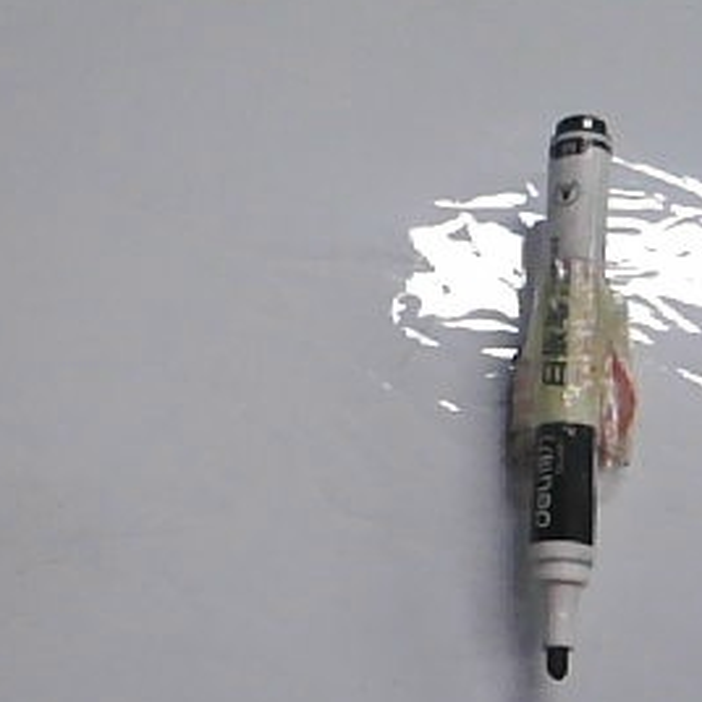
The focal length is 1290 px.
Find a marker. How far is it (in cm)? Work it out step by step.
Location: (574, 313)
Edge pixels: (542, 596), (598, 120)
Span in the image = sqrt((598 - 542)^2 + (596 - 120)^2) = 479 px
Physical span ≈ 11.6 cm
Depth = focal length * physical span / span in the image = 1290 * 11.6 / 479 = 31.2 cm
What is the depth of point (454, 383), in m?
0.324
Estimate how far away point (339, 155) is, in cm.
34.4
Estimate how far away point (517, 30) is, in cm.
35.7
